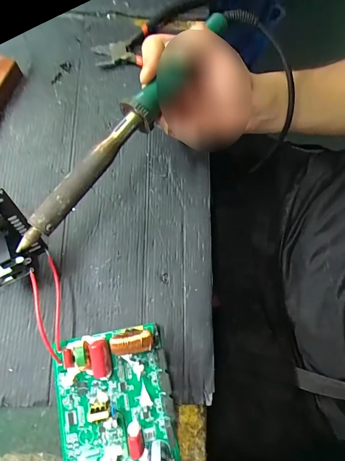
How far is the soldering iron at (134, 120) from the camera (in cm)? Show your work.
Edge pixels: (216, 13), (27, 248)
Actual size across the line of sight ≈ 24.9 cm
Size in pixels = √((216 − 27)² + (248 − 13)²) = 302 px
Focal length ≈ 320 px
Depth = focal length × actual size / size in pixels = 320 × 24.9 / 302 = 26.4 cm
